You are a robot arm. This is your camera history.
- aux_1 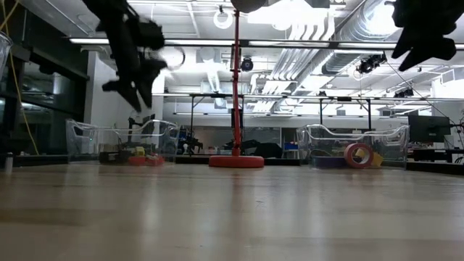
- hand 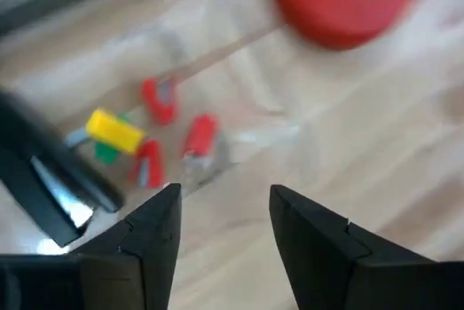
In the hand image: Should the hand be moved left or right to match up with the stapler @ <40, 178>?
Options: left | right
left
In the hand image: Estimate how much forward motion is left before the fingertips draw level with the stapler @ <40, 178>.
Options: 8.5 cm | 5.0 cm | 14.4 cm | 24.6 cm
8.5 cm
